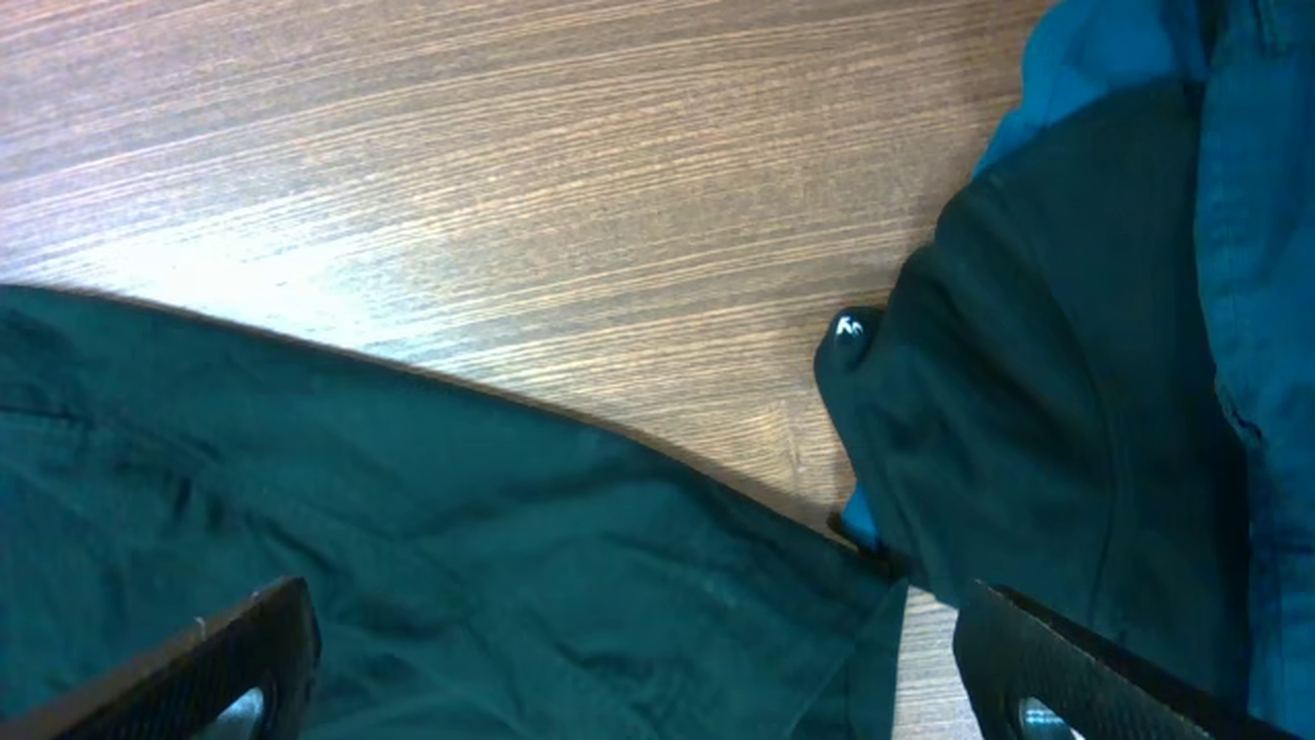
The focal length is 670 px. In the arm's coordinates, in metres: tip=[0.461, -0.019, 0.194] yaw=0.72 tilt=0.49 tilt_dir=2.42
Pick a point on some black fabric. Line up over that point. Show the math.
Black fabric: at (1020, 387)
Going straight down, the gripper lands at: (683, 472)
Gap right in the image: about 0.134 m
Gap up in the image: about 0.036 m
Image right, in the arm's axes = (cos(yaw), sin(yaw)) = (cos(0.72), sin(0.72)) = (0.752, 0.659)
Image up, in the arm's axes = (-sin(yaw), cos(yaw)) = (-0.659, 0.752)
Move = gap right * image right + gap up * image up = 0.134 * (0.752, 0.659) + 0.036 * (-0.659, 0.752) = (0.077, 0.115) m
Goal = tip + move = (0.461, -0.019) + (0.077, 0.115) = (0.538, 0.096) m
Length of the move = sqrt(0.077^2 + 0.115^2) = 0.138 m
Already lined up (within 0.02 m)? 0.138 >= 0.02, so no
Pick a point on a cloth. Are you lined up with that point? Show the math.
Cloth: at (564, 595)
Going straight down, the gripper lands at: (683, 472)
Gap right in the image: about -0.053 m
Gap up in the image: about -0.056 m
Image right, in the arm's axes = (cos(yaw), sin(yaw)) = (cos(0.72), sin(0.72)) = (0.752, 0.659)
Image up, in the arm's axes = (-sin(yaw), cos(yaw)) = (-0.659, 0.752)
Move = gap right * image right + gap up * image up = -0.053 * (0.752, 0.659) + (-0.056) * (-0.659, 0.752) = (-0.003, -0.077) m
Goal = tip + move = (0.461, -0.019) + (-0.003, -0.077) = (0.458, -0.096) m
Length of the move = sqrt((-0.003)^2 + (-0.077)^2) = 0.077 m
Lined up (within 0.02 m)? 0.077 >= 0.02, so no
